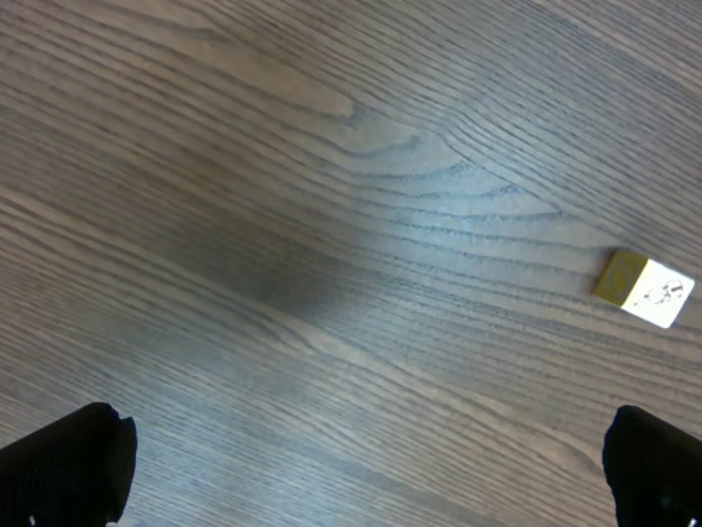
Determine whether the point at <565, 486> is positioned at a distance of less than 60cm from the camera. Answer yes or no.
Yes.

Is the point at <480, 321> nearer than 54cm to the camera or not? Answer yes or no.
Yes.

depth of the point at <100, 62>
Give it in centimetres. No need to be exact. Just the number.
24

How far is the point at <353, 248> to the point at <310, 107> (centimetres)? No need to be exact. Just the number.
8

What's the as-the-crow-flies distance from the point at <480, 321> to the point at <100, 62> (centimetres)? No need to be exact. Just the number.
25

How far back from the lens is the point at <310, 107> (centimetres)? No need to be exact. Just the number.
25

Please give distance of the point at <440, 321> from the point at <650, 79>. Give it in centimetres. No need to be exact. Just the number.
18

